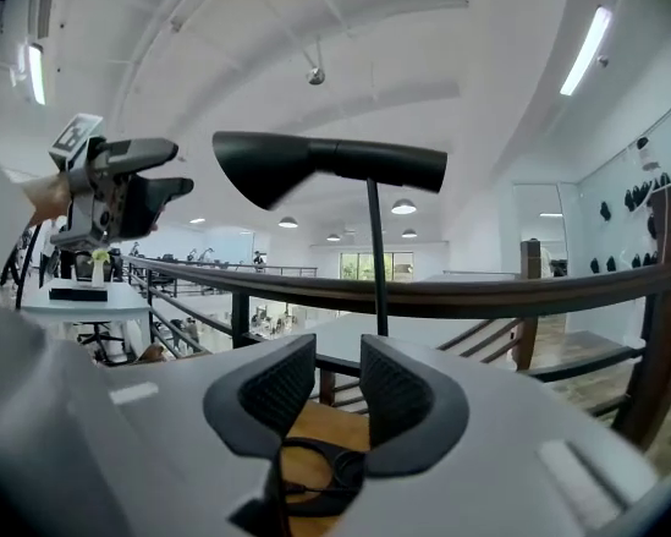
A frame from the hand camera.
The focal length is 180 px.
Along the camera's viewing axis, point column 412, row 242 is 5.614 metres out.
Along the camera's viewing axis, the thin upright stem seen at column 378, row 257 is 0.219 metres out.
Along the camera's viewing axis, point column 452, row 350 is 1.597 metres out.
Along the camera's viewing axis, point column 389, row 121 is 2.741 metres out.
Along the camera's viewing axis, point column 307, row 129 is 3.045 metres out.
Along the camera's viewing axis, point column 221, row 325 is 0.713 metres out.
